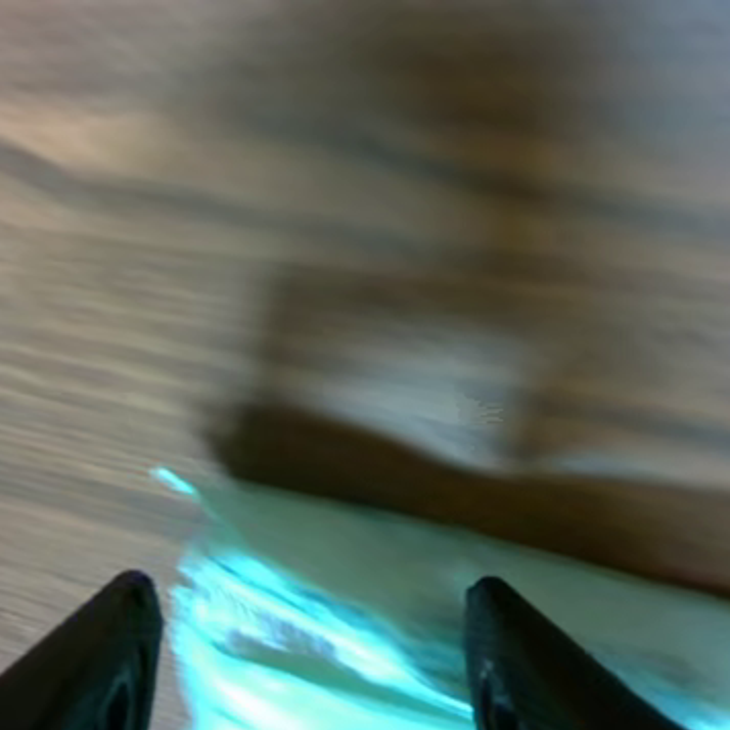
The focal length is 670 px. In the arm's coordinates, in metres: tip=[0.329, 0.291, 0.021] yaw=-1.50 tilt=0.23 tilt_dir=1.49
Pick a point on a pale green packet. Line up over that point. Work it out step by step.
Pale green packet: pixel (320, 596)
Where the gripper would land: (351, 504)
Offset right in the picture ≈ -0.003 m
Offset up in the picture ≈ -0.013 m
Picture right, in the arm's axes = (cos(yaw), sin(yaw)) = (cos(-1.50), sin(-1.50)) = (0.071, -0.997)
Picture up, in the arm's axes = (-sin(yaw), cos(yaw)) = (0.997, 0.071)
Move = offset right × picture right + offset up × picture up = -0.003 × (0.071, -0.997) + (-0.013) × (0.997, 0.071) = (-0.013, 0.002) m
New position = tip + move = (0.329, 0.291) + (-0.013, 0.002) = (0.316, 0.293) m
Distance to move = √((-0.013)² + 0.002²) = 0.013 m
Lined up to begin with (within 0.02 m)? 0.013 < 0.02, so yes
